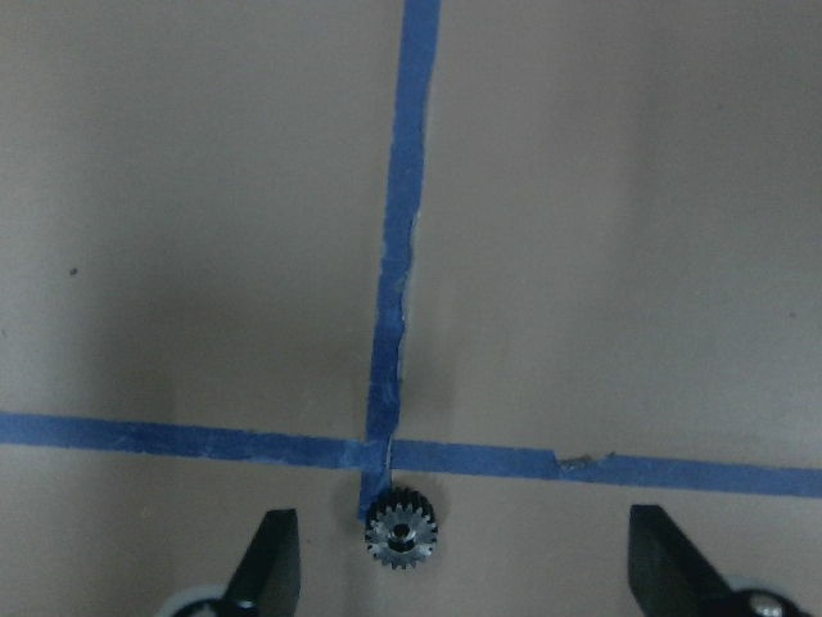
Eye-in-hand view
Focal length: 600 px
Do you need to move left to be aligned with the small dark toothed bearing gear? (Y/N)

Y

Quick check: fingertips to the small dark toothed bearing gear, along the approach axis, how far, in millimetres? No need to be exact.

Roughly 19 mm

